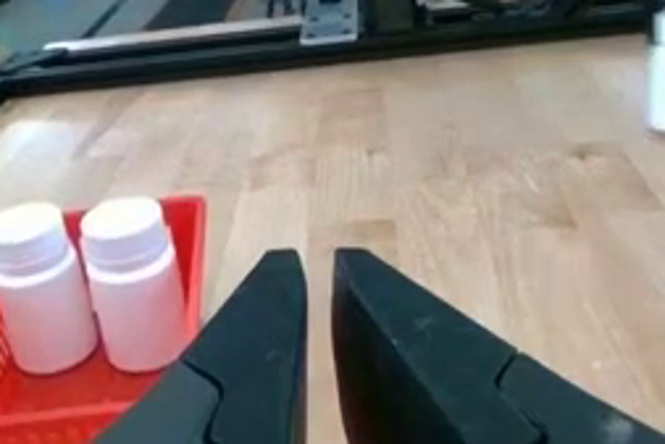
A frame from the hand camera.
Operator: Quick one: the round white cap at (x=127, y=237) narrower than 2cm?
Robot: No
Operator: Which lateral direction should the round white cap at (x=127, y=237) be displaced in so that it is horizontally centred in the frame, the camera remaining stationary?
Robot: right
